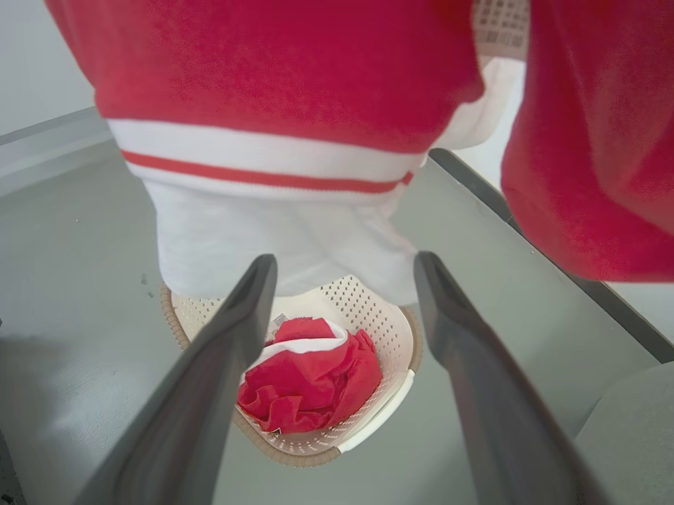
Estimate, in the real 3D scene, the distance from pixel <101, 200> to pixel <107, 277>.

about 0.16 meters

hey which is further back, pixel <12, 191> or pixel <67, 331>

pixel <12, 191>

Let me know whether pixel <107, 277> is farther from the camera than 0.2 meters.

yep

